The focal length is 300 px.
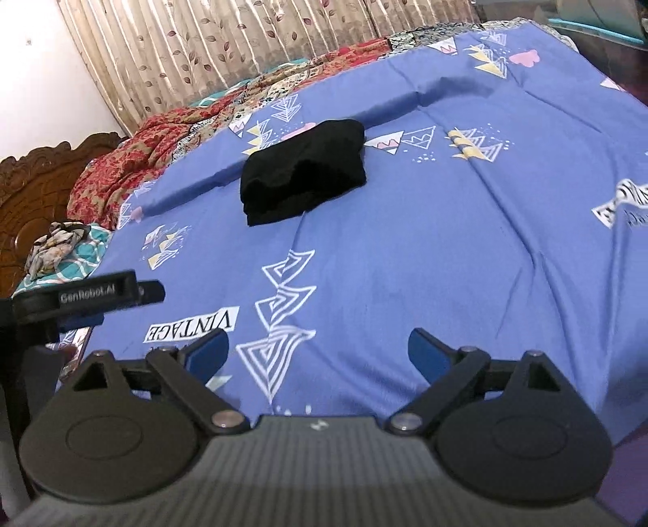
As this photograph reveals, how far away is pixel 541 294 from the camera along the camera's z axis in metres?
0.180

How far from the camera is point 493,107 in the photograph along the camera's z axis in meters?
0.453

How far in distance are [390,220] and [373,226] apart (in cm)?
2.1

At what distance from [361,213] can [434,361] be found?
11.11 inches

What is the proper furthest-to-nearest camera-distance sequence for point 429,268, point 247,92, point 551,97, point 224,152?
1. point 247,92
2. point 224,152
3. point 551,97
4. point 429,268

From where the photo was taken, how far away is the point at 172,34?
1012 mm

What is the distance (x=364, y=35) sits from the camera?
1062 millimetres

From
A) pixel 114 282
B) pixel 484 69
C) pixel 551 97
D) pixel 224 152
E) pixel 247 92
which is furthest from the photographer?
pixel 247 92

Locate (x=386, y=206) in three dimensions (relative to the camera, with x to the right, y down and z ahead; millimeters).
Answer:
(81, -63, 356)

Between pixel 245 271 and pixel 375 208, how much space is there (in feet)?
0.599

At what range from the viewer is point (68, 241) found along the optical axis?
674 mm

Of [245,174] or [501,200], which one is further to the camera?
[245,174]

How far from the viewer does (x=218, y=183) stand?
2.287ft

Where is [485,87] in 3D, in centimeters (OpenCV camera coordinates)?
(35.7, -36.6, 50.0)

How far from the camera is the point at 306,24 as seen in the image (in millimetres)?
1033

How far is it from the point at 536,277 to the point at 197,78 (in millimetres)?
1542

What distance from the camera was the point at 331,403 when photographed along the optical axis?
0.644ft

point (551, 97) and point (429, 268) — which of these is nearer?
point (429, 268)

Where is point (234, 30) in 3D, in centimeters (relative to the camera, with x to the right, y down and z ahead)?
(-38.5, -102.4, 103.2)

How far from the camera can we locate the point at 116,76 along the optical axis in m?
1.115

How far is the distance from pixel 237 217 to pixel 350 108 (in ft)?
1.099

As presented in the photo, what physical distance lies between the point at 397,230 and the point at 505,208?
11.8 centimetres

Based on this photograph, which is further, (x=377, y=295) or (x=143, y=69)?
(x=143, y=69)
